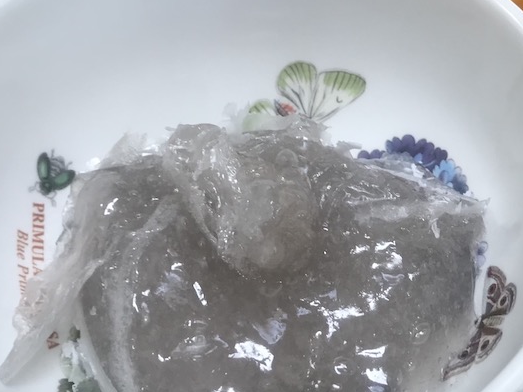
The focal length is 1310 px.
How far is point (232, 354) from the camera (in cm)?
25.4
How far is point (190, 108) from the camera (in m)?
0.310
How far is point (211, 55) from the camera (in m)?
0.311
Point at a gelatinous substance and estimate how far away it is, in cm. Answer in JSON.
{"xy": [260, 296], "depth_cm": 26.0}
